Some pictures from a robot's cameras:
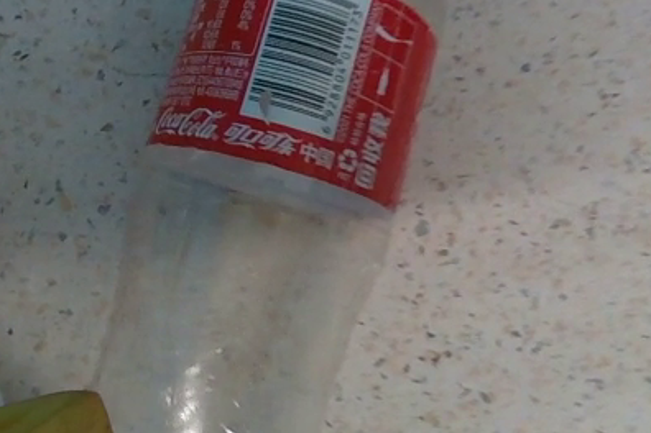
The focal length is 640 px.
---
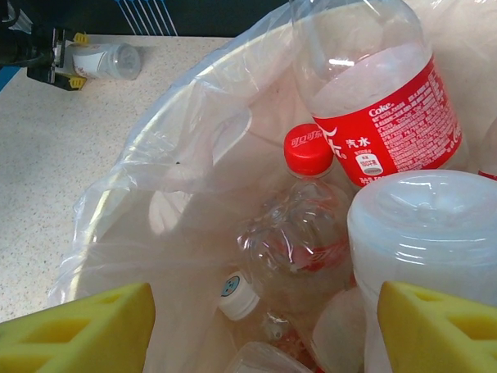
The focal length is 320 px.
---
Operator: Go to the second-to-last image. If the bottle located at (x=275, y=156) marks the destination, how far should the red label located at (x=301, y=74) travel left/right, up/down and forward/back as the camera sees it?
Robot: 0.2 in left, 0.7 in down and 0.1 in back
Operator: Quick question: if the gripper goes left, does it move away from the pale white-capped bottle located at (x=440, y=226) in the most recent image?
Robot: yep
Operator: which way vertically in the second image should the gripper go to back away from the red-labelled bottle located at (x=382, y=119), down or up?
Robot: down
